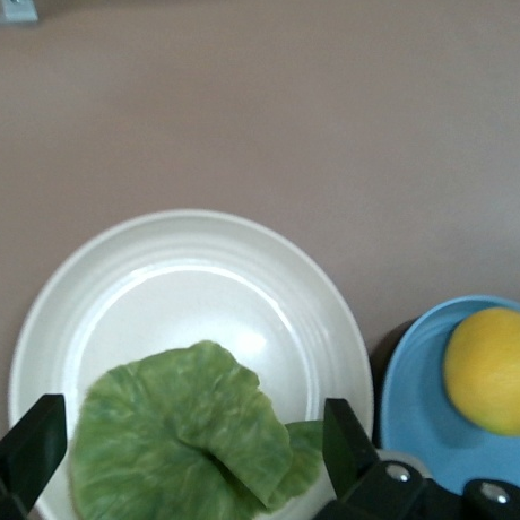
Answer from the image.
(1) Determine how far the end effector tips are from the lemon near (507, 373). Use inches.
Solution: 8.1 inches
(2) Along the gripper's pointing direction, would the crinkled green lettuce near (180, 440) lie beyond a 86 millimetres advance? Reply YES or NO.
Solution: NO
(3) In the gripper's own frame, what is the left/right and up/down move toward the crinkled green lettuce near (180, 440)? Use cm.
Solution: left 1.2 centimetres; down 4.1 centimetres
